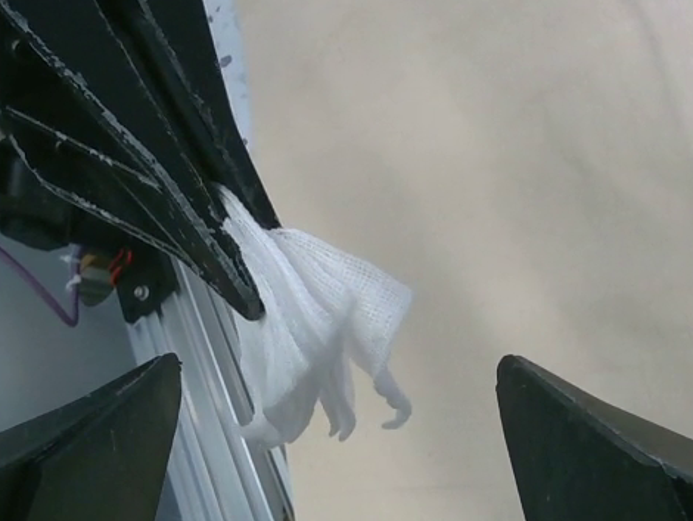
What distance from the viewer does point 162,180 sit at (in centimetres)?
12.7

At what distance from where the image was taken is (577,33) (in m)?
0.354

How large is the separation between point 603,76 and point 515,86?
2.07 inches

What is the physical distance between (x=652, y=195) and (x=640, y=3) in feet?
0.372

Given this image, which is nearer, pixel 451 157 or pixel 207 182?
pixel 207 182

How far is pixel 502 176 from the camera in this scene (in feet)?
1.186

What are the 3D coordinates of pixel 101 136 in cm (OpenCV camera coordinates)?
(-6.0, -3.0, 14.2)

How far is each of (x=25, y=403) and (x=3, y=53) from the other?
0.603 meters

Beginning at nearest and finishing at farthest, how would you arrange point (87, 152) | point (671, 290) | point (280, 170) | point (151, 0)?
point (151, 0), point (87, 152), point (671, 290), point (280, 170)

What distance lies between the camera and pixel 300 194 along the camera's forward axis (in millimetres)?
457

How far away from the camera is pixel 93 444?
0.315 feet

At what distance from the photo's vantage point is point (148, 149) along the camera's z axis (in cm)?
12.4

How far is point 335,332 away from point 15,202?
414mm

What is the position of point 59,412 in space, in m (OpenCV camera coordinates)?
(-0.052, 0.027, 0.102)

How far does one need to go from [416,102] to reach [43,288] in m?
0.479

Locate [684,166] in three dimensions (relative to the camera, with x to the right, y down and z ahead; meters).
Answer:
(0.175, -0.049, 0.302)

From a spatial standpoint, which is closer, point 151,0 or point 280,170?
point 151,0

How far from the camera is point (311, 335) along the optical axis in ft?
0.406

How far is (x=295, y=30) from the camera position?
50.1cm

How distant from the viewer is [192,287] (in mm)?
507

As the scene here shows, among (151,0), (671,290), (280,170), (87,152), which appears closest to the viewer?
(151,0)

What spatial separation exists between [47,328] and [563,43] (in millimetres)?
577
